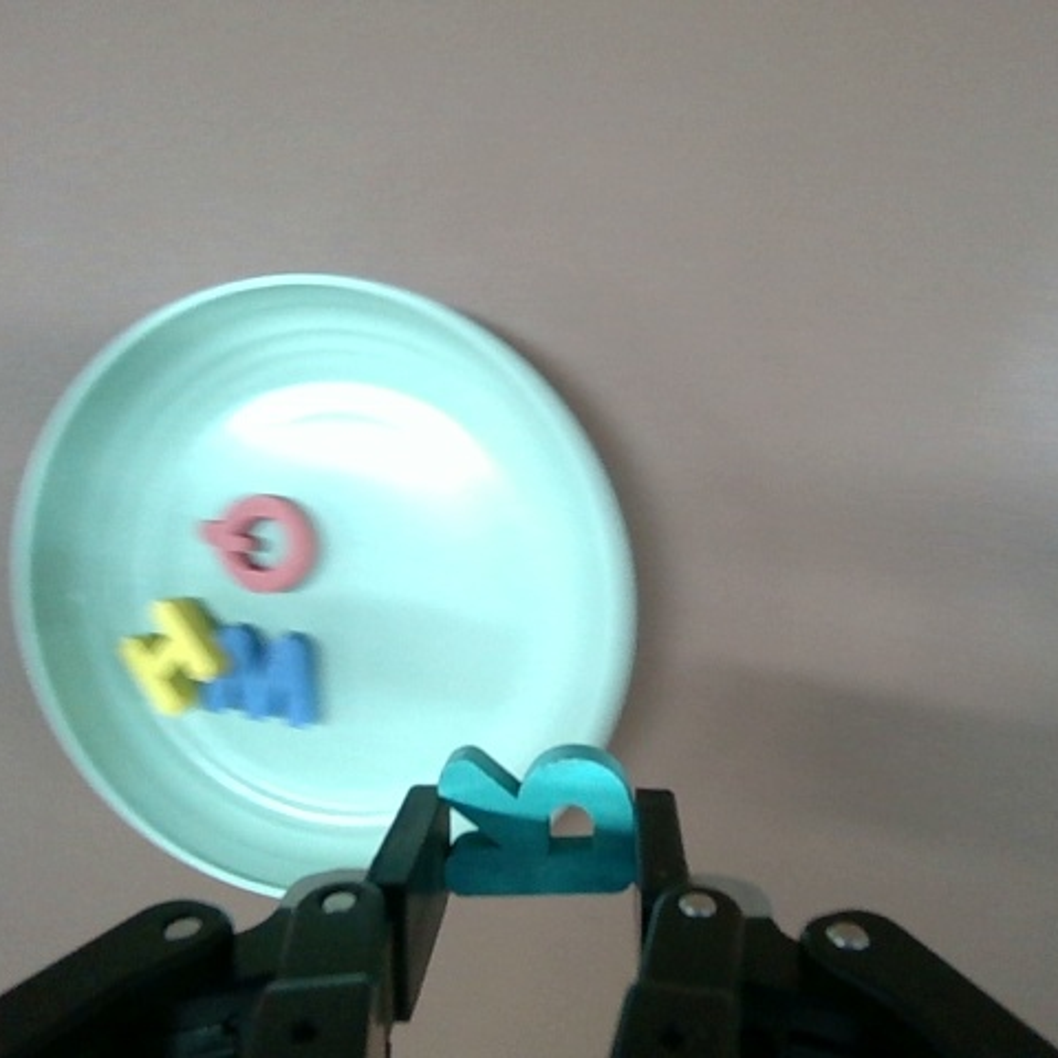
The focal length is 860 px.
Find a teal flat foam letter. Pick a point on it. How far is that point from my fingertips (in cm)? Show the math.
Where the fingertips would meet: pixel (539, 861), depth ≈ 16.4 cm
Teal flat foam letter: pixel (532, 821), depth ≈ 14.6 cm
Forward = object depth - fingertip depth = 14.6 - 16.4 = -1.8 cm
Right of the fingertips ≈ 0.0 cm
Down from the fingertips ≈ -1.4 cm
Straight-line distance = √(forward² + right² + down²) = √((-1.8)² + 0.0² + (-1.4)²) = 2.3 cm
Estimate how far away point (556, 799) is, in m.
0.146
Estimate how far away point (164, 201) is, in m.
0.283
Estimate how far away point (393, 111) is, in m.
0.271
